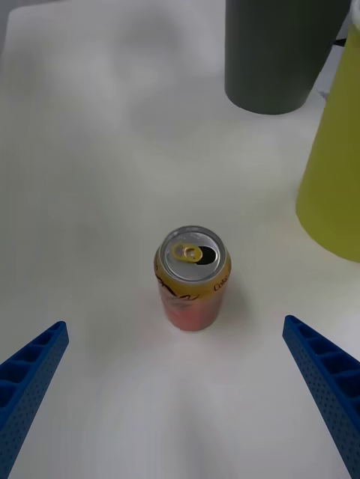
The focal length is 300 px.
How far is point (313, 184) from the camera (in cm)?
35.4
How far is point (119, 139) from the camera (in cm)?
51.4
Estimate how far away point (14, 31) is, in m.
0.75
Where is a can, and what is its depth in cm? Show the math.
Pixel: (191, 273)
Endpoints: (157, 278), (228, 278)
Span in the image = 228 − 157 = 71 px
True span ≈ 5.9 cm
Distance from the camera = focal length × true span ÷ span in the image = 300 × 5.9 ÷ 71 = 24.9 cm
